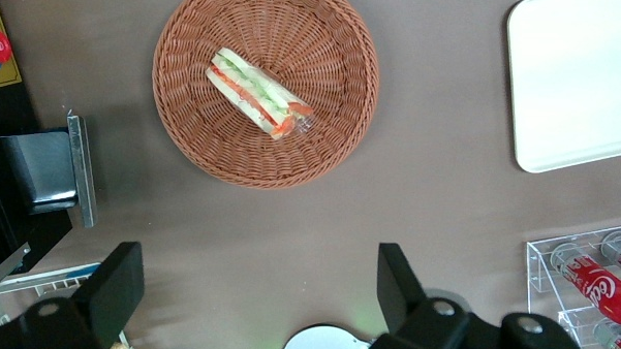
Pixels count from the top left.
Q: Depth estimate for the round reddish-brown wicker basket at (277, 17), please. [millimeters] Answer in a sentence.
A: The depth is 537 millimeters.
